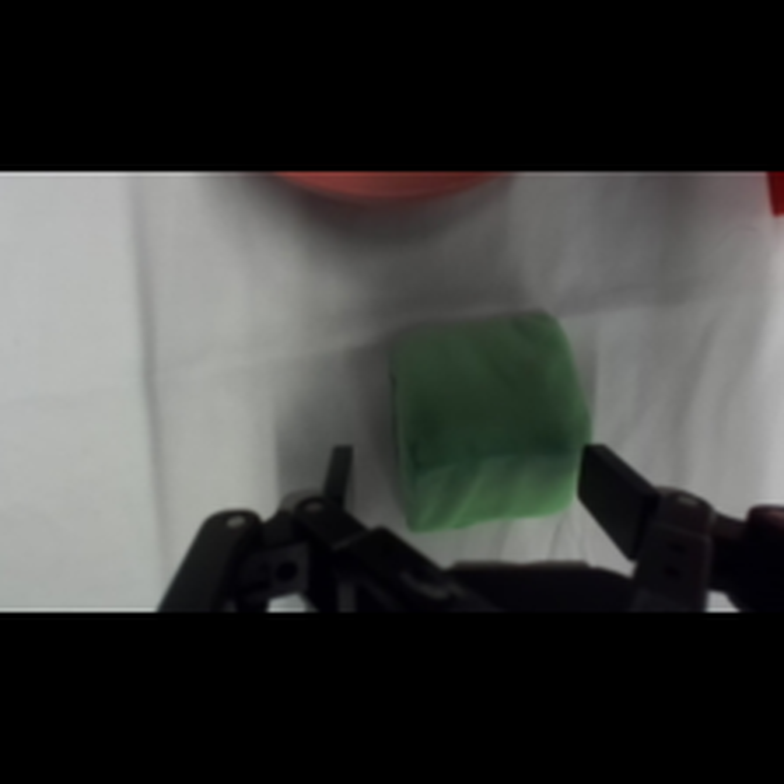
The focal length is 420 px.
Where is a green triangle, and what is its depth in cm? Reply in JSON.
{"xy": [484, 421], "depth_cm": 16.5}
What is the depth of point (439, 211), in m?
0.198
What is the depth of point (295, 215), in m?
0.198
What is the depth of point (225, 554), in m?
0.090
